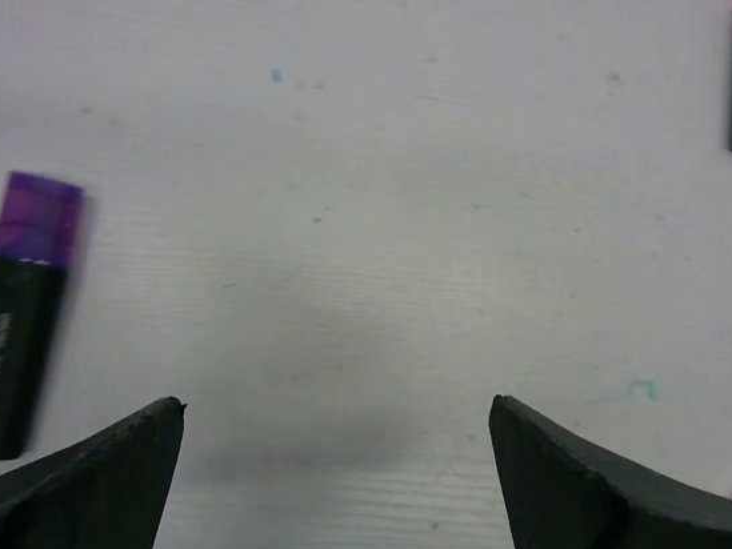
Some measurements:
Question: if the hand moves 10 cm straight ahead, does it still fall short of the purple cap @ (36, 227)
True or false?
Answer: False

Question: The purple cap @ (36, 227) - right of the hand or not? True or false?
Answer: False

